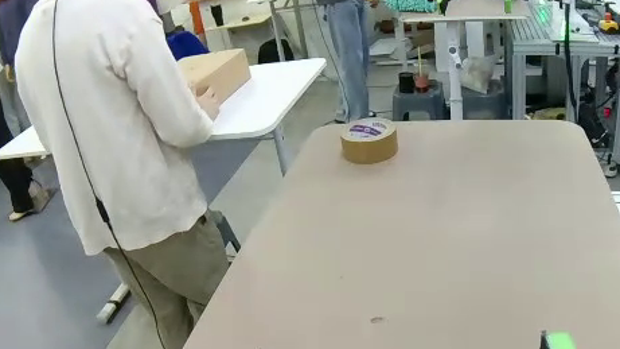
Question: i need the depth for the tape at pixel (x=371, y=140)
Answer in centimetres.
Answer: Somewhere near 90.9 centimetres.

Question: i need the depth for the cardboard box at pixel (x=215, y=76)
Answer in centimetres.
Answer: Somewhere near 135.5 centimetres.

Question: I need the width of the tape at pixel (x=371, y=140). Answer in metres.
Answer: About 0.110 metres, judging by the image.

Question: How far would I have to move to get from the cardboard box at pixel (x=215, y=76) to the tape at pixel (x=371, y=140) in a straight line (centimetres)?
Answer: Approximately 68.3 centimetres.

